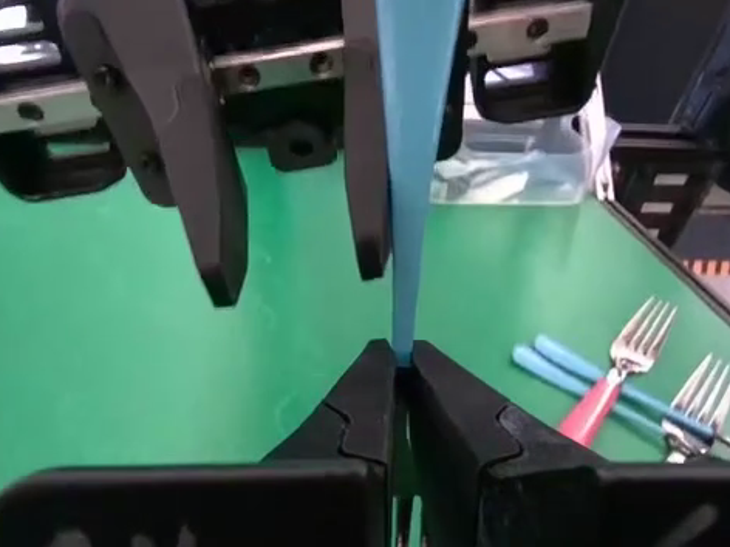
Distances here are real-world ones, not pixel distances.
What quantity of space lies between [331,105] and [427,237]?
0.309 m

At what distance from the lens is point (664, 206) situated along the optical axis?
70.6 centimetres

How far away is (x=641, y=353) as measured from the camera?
1.141 ft

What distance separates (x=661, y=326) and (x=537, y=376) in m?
0.129

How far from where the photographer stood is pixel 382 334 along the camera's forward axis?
0.341 meters

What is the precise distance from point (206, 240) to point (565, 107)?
120 millimetres

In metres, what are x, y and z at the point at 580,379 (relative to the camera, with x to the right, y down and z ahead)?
(0.139, 0.069, 0.326)

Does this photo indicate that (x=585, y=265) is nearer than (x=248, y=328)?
No

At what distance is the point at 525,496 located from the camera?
0.159 feet

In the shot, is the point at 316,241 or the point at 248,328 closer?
the point at 248,328

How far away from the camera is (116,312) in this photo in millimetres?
329

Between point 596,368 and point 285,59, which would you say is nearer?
point 285,59

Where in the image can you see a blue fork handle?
(410, 166)

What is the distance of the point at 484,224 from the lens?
0.478 meters

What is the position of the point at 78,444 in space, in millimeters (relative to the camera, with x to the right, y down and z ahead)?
(-146, 87, 249)

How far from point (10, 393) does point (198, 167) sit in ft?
0.807

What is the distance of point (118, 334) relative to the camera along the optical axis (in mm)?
314

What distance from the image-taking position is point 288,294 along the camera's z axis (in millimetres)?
363
